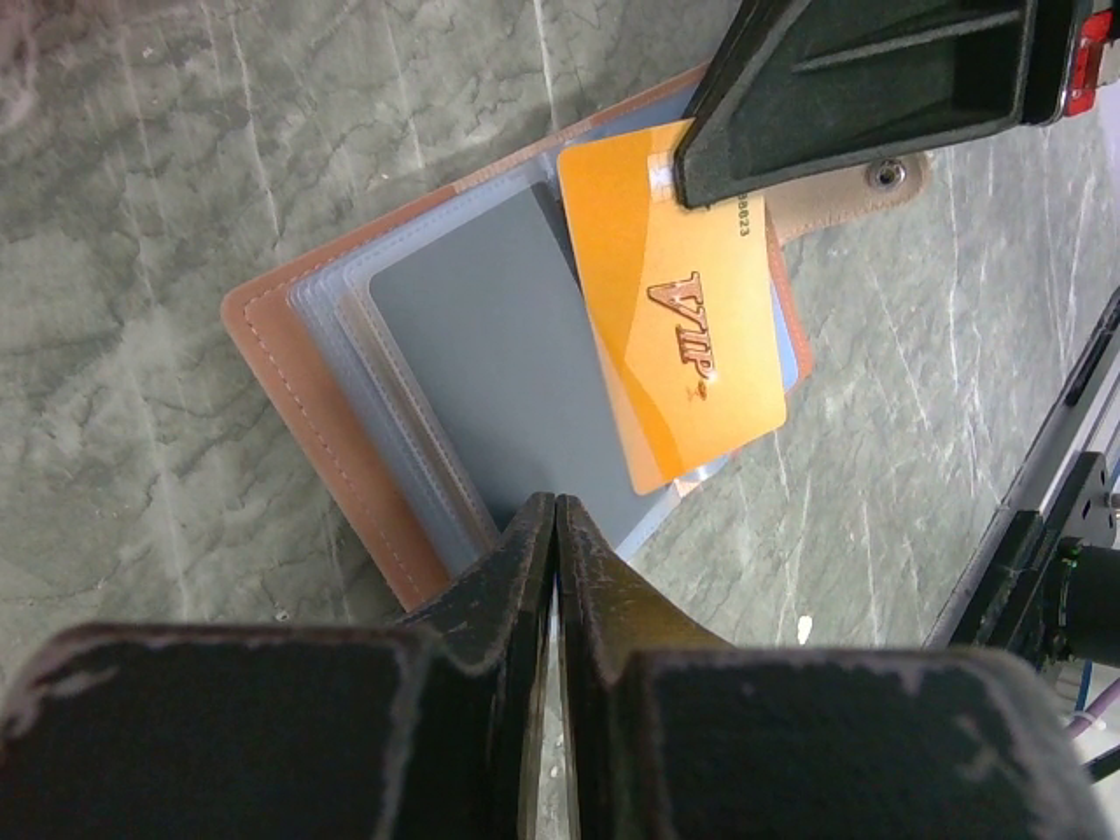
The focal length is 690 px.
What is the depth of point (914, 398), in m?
0.29
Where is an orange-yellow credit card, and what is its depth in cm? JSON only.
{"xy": [674, 279], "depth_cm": 16.6}
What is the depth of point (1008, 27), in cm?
14.9
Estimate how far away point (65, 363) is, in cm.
11.4
